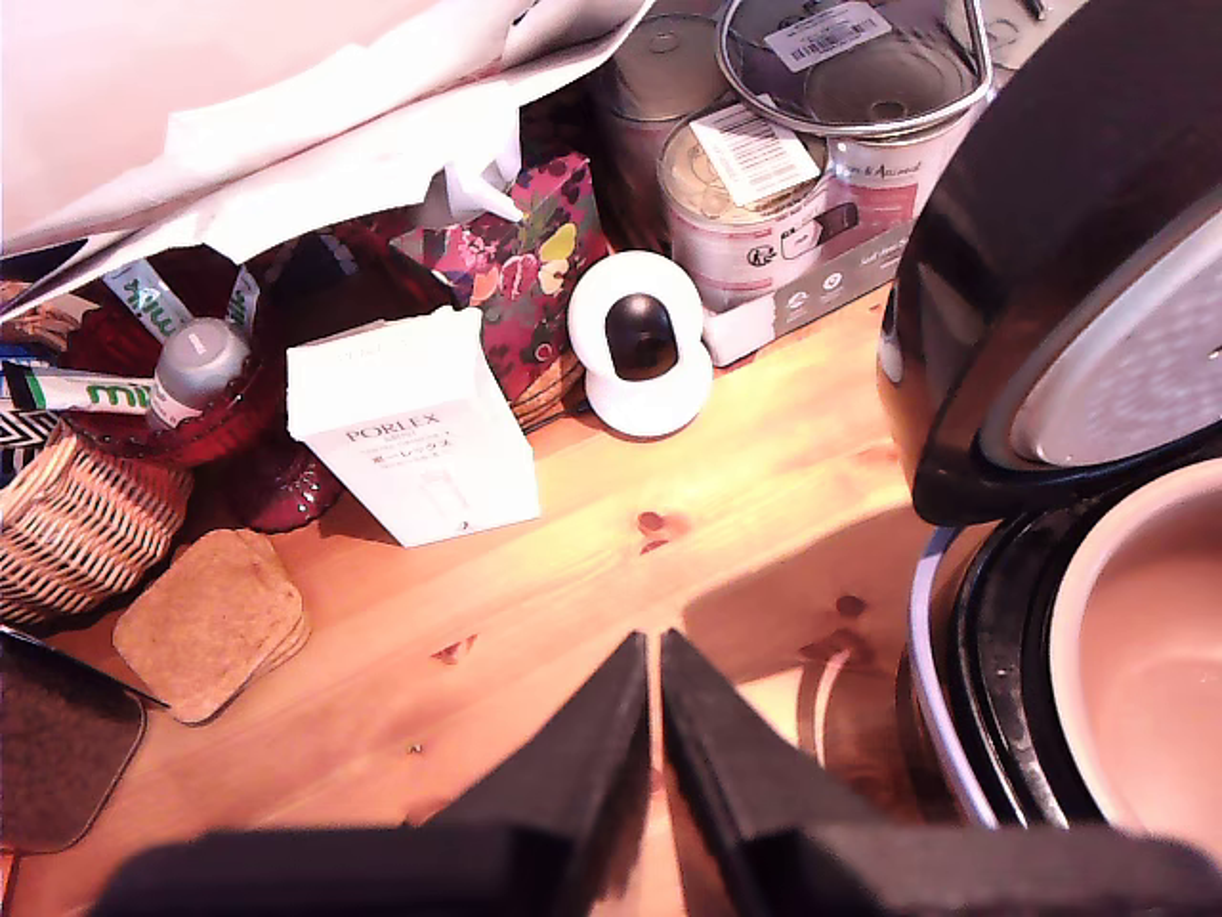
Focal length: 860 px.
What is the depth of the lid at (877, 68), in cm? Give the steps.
Actual size ≈ 16.7 cm
Edges: (724, 68), (990, 68)
Apparent size = 990 - 724 = 266 px
Depth = focal length × actual size / apparent size = 860 × 16.7 / 266 = 54.0 cm
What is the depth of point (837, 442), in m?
0.585
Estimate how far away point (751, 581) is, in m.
0.544
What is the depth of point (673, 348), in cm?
55.2
